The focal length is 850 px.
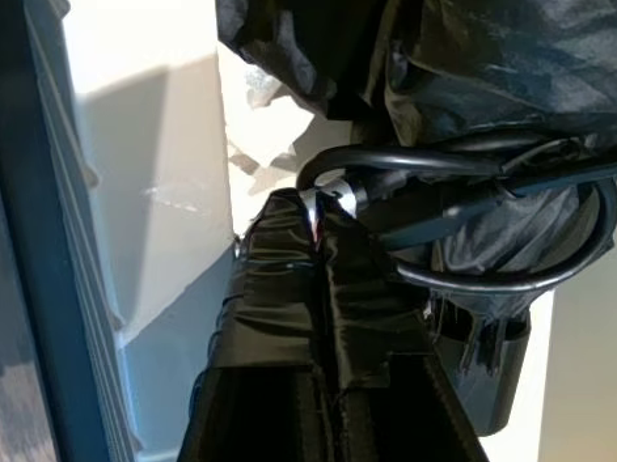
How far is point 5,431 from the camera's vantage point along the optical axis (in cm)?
63.5

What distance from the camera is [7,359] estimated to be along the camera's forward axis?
618mm

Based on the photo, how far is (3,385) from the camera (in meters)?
0.623

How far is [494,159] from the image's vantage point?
0.576 ft
